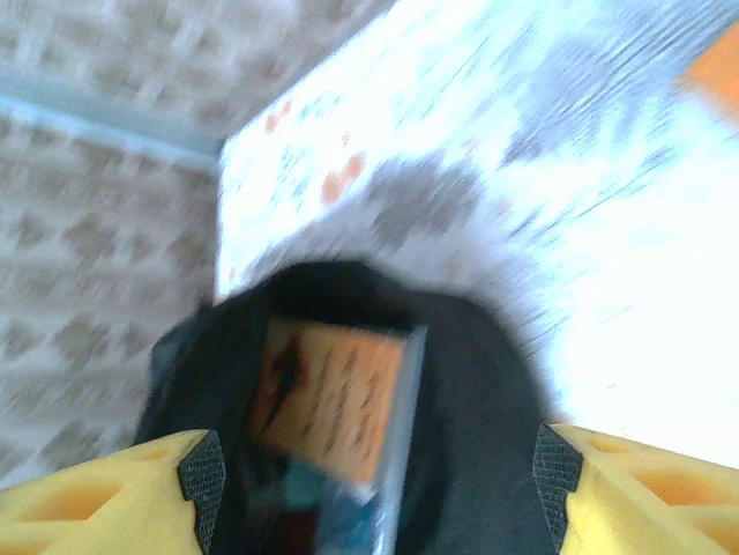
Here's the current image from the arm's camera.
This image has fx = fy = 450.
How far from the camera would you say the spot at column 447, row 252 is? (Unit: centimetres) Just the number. 35.4
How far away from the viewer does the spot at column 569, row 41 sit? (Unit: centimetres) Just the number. 29.6
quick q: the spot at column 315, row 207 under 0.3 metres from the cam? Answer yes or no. no
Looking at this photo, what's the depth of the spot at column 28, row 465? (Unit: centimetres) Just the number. 54.6
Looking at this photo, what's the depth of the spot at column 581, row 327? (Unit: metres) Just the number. 0.273
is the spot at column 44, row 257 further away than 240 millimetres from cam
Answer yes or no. yes
